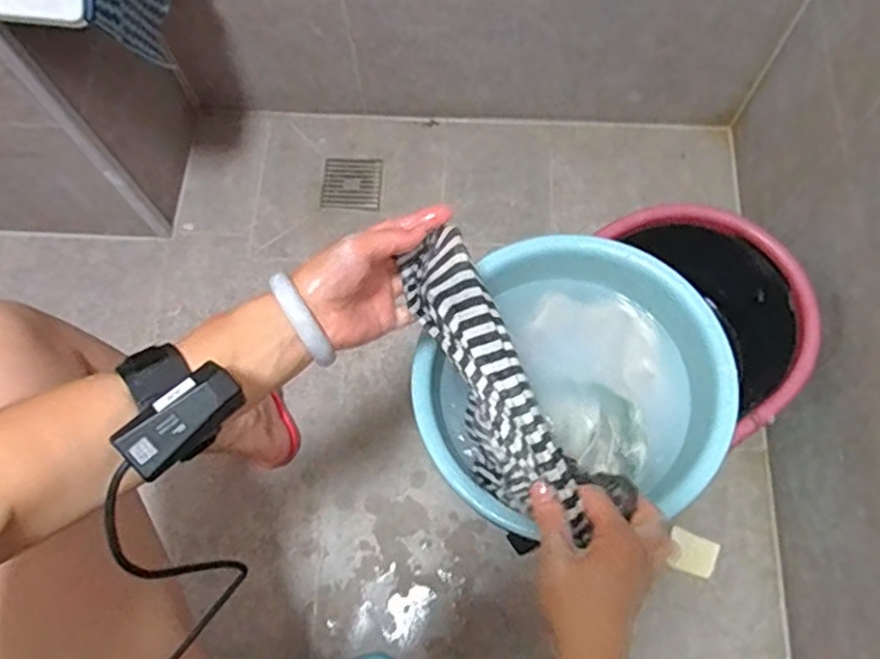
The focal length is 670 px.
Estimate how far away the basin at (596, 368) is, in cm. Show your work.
Endpoints: (411, 387), (740, 387)
Physical size ≈ 31.1 cm
Size in pixels = 740 − 411 = 329 px
Depth = focal length × physical size ÷ size in pixels = 670 × 31.1 ÷ 329 = 63.3 cm
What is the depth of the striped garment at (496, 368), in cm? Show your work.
Endpoints: (398, 257), (591, 540)
Physical size ≈ 26.4 cm
Size in pixels = √((591 − 398)² + (540 − 257)²) = 343 px
Depth = focal length × physical size ÷ size in pixels = 670 × 26.4 ÷ 343 = 51.6 cm
